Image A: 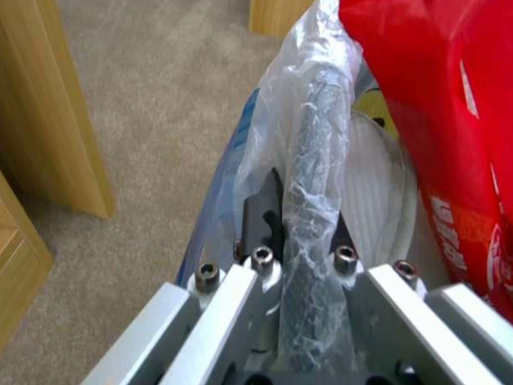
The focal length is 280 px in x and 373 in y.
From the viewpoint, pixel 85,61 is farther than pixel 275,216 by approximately 637 millimeters.
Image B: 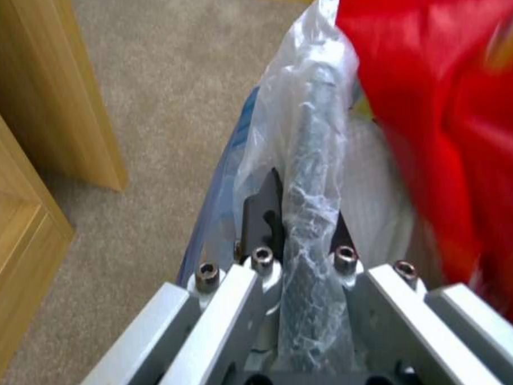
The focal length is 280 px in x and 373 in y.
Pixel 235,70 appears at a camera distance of 739 millimeters.
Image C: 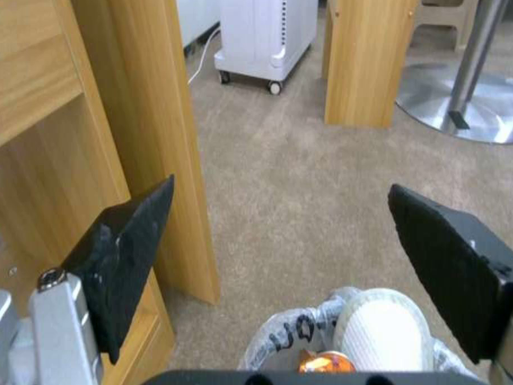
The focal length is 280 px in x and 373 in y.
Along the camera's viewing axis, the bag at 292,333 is 262 millimeters out.
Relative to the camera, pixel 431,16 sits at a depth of 1447 millimeters.
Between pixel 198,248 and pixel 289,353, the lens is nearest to pixel 289,353.
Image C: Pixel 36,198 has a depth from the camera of 450 millimeters.
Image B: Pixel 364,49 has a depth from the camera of 108 millimeters.
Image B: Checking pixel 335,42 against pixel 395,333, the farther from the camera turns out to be pixel 335,42.
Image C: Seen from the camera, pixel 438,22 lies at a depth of 1453 millimeters.
